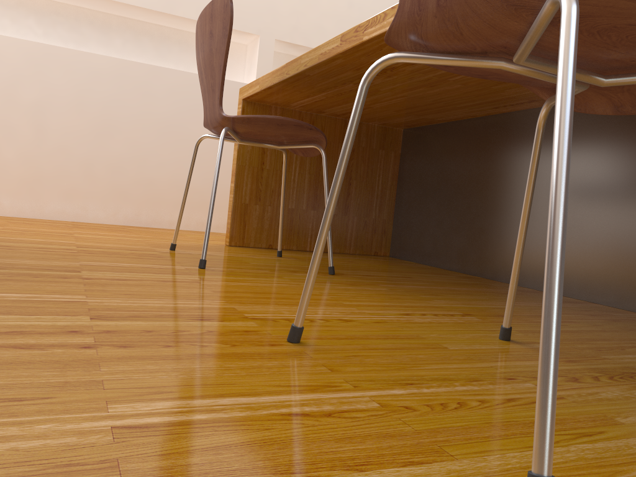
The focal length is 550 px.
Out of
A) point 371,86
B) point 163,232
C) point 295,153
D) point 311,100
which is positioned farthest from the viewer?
point 163,232

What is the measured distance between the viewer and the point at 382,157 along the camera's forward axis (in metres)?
2.35

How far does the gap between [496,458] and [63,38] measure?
9.55ft

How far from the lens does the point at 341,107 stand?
2036mm

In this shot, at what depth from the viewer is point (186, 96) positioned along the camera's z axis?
276 centimetres

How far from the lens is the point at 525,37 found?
1.67ft

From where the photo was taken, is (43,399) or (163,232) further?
(163,232)

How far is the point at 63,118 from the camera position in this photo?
2.54 m

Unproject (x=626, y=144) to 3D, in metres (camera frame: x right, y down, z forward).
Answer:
(0.80, -0.24, 1.43)

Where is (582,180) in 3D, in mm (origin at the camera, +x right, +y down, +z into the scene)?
(739, -162, 1540)

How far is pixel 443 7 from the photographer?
0.55m

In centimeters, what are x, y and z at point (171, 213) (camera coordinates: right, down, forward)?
(-74, -13, 278)

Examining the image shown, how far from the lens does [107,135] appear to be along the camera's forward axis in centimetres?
263

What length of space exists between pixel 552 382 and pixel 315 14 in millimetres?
2971

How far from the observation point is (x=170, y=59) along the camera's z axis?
2.92m

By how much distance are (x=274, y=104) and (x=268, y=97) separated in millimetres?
112

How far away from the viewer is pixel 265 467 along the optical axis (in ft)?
1.20

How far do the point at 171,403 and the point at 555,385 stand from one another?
30 centimetres

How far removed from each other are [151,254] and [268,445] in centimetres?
123

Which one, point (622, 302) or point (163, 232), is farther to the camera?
point (163, 232)

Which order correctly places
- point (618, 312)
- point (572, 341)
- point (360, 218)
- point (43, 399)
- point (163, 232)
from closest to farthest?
point (43, 399), point (572, 341), point (618, 312), point (360, 218), point (163, 232)

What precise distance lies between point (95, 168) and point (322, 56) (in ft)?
5.26

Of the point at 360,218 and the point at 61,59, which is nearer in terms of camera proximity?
the point at 360,218
